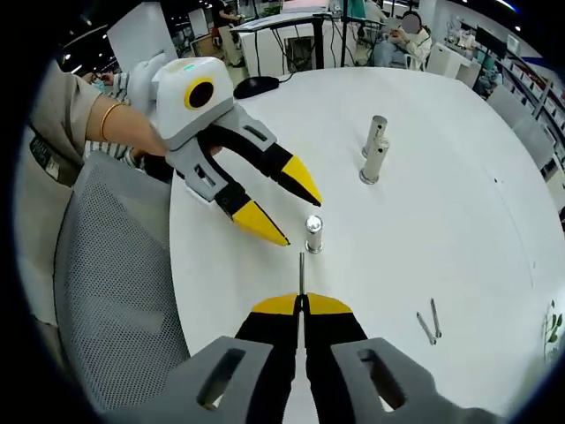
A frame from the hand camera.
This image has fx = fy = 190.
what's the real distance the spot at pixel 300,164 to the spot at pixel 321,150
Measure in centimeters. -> 11.1
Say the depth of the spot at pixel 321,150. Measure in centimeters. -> 25.6
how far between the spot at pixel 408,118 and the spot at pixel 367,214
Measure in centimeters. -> 24.7
